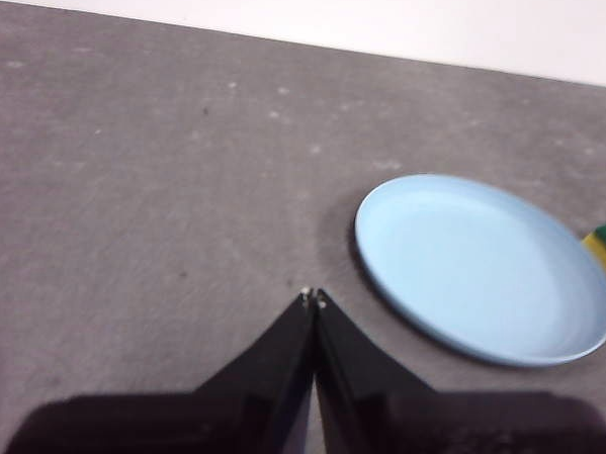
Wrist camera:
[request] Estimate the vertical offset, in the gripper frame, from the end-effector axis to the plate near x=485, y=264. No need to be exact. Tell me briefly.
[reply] It's 10cm down in the gripper's frame.
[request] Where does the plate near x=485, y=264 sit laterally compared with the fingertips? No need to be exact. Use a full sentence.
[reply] Measured sideways from the fingers, the position of the plate near x=485, y=264 is 14cm right.
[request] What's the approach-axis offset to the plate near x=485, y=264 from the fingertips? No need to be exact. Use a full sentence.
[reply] The forward distance from the fingertips along the gripper's axis to the plate near x=485, y=264 is 23cm.
